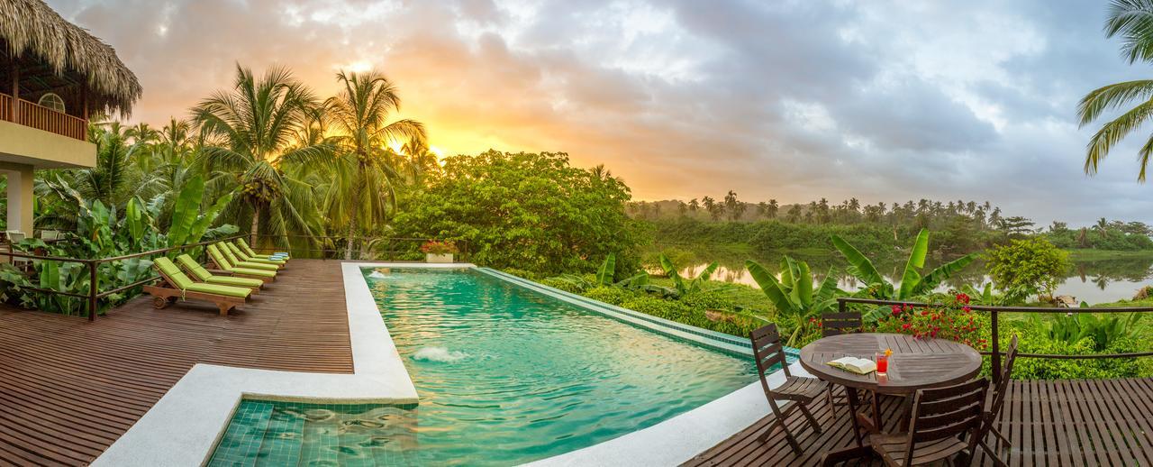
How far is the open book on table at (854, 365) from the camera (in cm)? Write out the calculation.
Edge pixels: (827, 362), (876, 368)
Physical span ≈ 30.3 cm
Span in the image = √((876 - 827)² + (368 - 362)²) = 49 px
Focal length ≈ 530 px
Depth = focal length × physical span / span in the image = 530 × 30.3 / 49 = 327.7 cm
